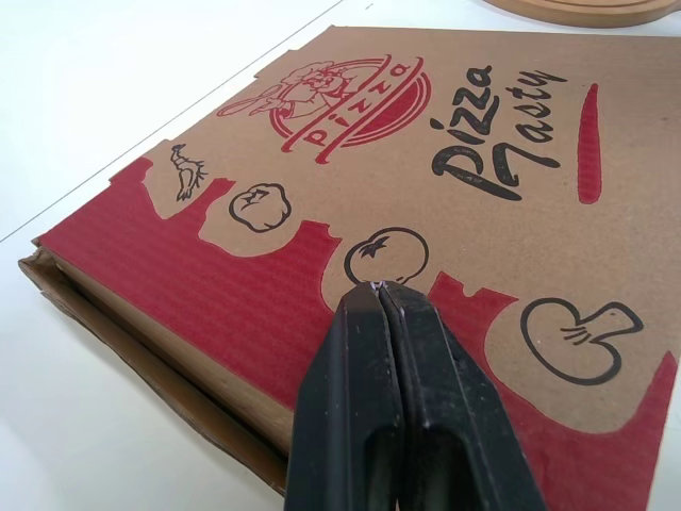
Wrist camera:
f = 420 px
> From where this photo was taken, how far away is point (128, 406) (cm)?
14.9 centimetres
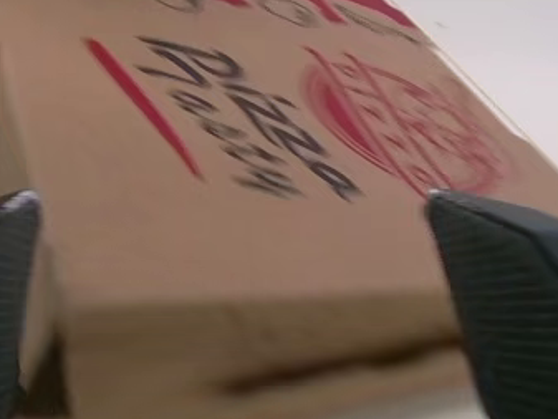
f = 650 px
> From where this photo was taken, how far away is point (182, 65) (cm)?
18.8 centimetres
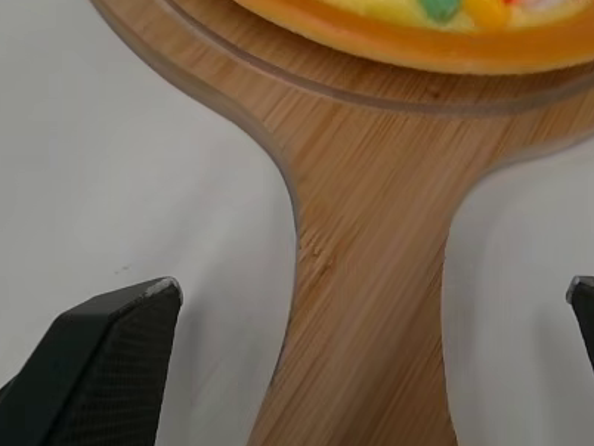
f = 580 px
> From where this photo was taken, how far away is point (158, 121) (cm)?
14.4 centimetres
